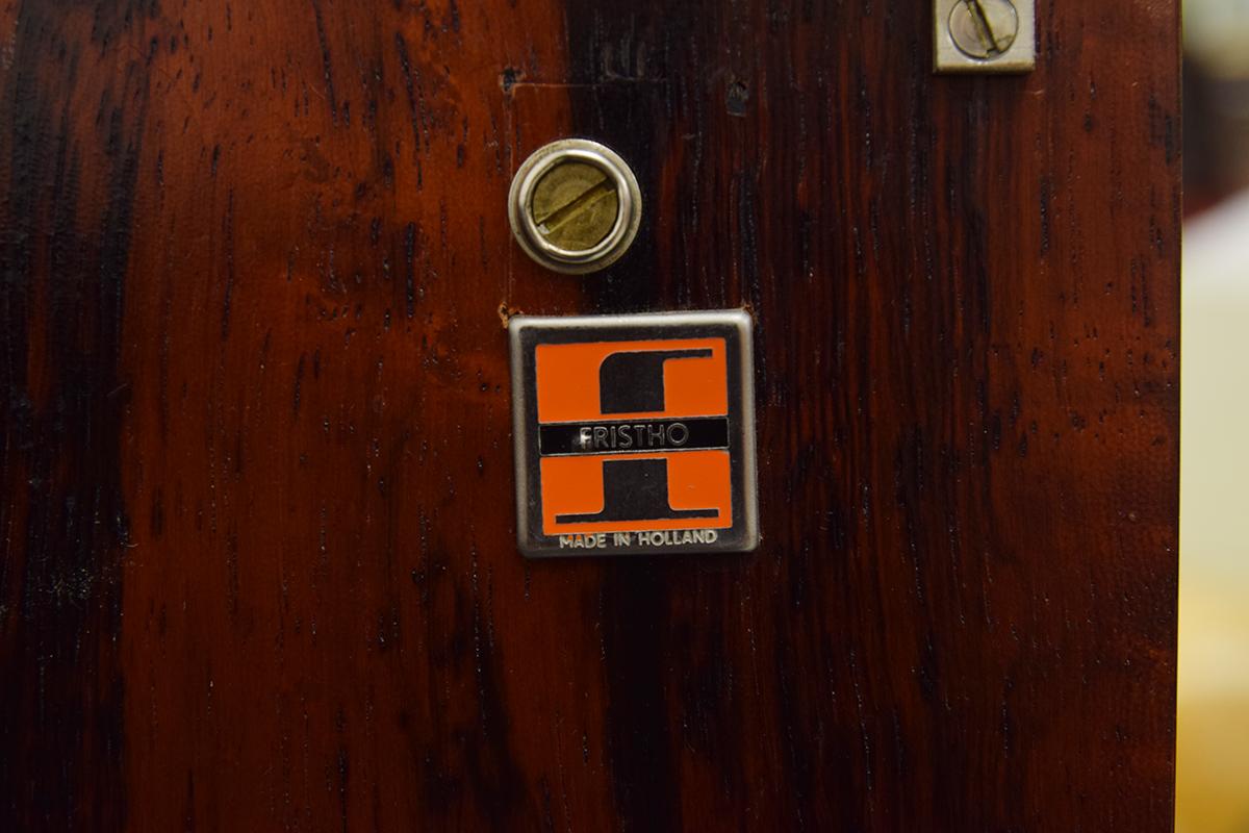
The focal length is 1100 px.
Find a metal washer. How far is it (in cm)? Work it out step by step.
Pixel: (622, 213)
Opposite edges: (535, 151), (614, 261)
Size in the image = √((614 − 535)² + (261 − 151)²) = 135 px
Real size ≈ 1.4 cm
Depth = focal length × real size / size in the image = 1100 × 1.4 / 135 = 11.4 cm
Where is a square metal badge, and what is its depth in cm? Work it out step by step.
Pixel: (633, 432)
Opposite edges: (513, 368), (756, 505)
Size in the image = √((756 − 513)² + (505 − 368)²) = 279 px
Real size ≈ 2.9 cm
Depth = focal length × real size / size in the image = 1100 × 2.9 / 279 = 11.4 cm
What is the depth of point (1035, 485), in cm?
11.6
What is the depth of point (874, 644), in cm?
11.7
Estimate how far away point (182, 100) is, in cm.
11.4
